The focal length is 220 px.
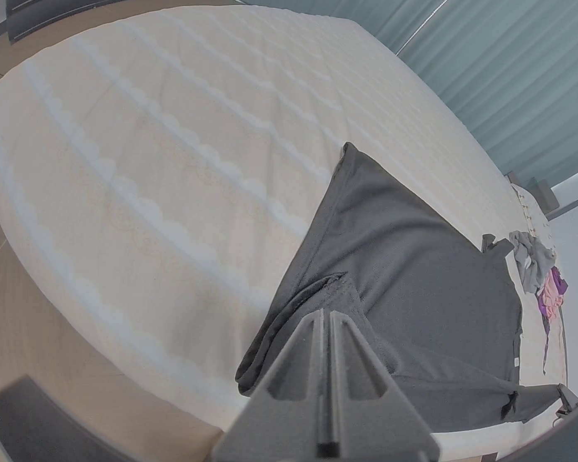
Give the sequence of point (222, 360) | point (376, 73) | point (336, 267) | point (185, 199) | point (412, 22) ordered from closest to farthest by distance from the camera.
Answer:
point (222, 360) < point (185, 199) < point (336, 267) < point (376, 73) < point (412, 22)

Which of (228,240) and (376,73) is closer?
(228,240)

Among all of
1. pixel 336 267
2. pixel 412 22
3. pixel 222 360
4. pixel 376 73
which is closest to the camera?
pixel 222 360

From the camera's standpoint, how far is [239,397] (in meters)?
0.141

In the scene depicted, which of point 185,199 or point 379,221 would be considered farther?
point 379,221

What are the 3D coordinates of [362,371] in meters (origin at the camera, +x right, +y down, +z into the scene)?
(0.021, 0.045, 0.060)

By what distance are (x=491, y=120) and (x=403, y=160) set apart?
1511 millimetres

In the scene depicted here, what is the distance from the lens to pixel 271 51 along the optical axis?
1.055 ft

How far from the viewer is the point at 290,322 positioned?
166 millimetres

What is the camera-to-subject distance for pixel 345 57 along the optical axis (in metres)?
0.475

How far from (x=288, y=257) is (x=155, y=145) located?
161 mm

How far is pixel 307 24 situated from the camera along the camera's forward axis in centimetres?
48.5

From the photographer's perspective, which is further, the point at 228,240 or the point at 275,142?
the point at 275,142

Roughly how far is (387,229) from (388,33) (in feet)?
5.156

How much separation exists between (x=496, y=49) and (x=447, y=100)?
0.511 meters

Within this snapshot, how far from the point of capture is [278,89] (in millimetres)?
281

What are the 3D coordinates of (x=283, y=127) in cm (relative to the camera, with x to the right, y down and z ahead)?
(-0.9, -12.9, 25.3)

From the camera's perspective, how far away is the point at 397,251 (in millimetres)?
245

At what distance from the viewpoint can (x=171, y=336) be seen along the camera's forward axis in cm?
13.9

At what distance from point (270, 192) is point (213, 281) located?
9.8 centimetres

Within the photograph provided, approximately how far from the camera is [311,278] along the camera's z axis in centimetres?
19.1

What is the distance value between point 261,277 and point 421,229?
243 mm

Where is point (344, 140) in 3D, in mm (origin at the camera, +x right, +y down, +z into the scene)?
(80, -134, 296)
